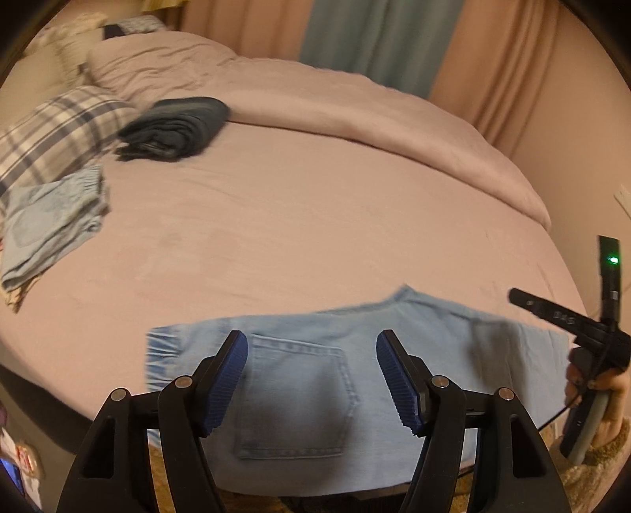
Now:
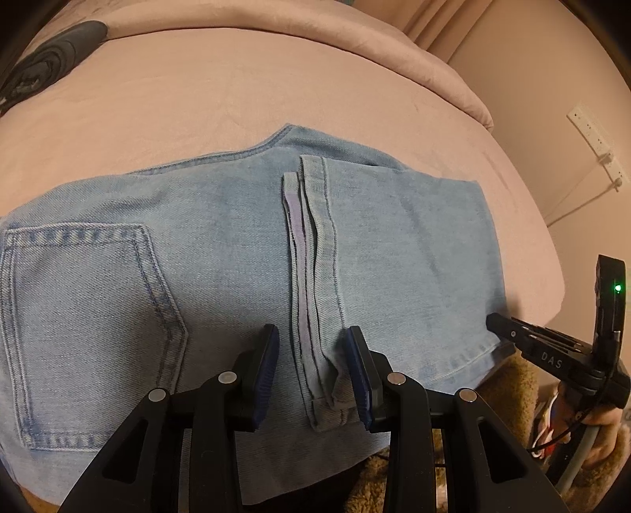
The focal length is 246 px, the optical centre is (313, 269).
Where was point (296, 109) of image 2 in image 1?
[405, 258]
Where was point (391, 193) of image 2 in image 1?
[460, 331]
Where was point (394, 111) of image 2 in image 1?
[469, 245]
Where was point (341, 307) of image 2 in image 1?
hidden
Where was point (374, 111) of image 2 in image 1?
[455, 250]
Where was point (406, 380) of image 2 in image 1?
on the gripper
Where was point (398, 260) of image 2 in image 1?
[458, 373]
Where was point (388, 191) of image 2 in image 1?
[459, 330]
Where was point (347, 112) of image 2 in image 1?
[437, 256]
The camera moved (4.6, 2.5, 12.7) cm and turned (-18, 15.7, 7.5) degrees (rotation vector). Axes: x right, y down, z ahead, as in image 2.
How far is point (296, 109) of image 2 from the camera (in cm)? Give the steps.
In image 1: (405, 258)
Lens distortion: too large to triangulate
Depth ~ 20.4 cm
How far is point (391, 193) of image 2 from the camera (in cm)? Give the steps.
In image 1: (460, 331)
Lens distortion: too large to triangulate
Depth ~ 16.9 cm
